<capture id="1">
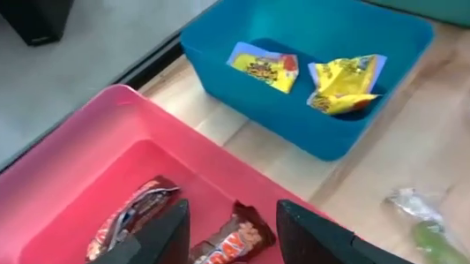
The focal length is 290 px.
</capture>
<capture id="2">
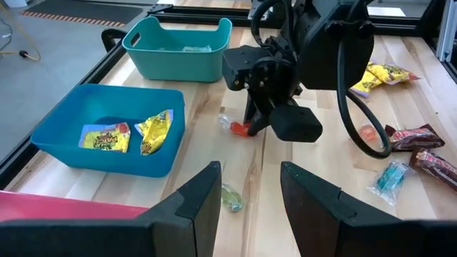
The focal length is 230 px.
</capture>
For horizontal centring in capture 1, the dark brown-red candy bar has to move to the right.
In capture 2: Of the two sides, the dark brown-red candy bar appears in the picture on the right.
